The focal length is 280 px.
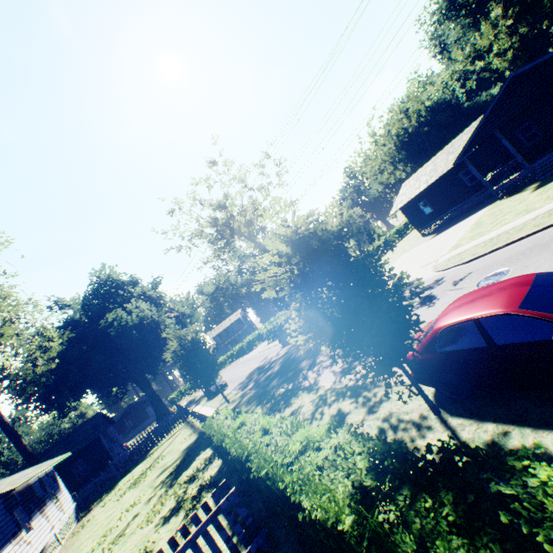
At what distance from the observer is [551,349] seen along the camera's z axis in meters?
4.02

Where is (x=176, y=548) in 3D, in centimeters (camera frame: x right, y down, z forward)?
(-186, 506, 514)

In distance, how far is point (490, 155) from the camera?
24.5 meters

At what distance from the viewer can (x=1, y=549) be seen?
42.6 feet

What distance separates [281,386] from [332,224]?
12.9 metres

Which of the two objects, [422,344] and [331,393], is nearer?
[422,344]

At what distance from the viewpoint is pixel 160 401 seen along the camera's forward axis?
45.2 m

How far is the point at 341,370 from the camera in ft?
39.3

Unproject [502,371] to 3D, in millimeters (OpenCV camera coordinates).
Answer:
(3843, 1624, 4703)

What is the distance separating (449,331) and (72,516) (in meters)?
30.6

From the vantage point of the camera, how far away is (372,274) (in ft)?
18.4

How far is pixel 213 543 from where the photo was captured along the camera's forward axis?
17.6 ft

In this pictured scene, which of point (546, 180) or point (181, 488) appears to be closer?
point (181, 488)

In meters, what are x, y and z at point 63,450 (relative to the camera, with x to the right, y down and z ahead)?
(-21.86, 17.87, 28.38)

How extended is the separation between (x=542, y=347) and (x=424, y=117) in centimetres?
5506

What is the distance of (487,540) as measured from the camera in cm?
189

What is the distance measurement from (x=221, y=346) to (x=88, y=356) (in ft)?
134

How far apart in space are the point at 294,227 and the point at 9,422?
3419 cm

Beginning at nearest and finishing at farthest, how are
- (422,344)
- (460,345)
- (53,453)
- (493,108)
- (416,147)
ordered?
(460,345)
(422,344)
(493,108)
(53,453)
(416,147)

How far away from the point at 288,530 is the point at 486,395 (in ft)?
16.0

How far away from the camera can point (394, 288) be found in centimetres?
533

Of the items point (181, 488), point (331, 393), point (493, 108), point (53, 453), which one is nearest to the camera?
point (331, 393)

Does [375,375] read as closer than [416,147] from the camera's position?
Yes
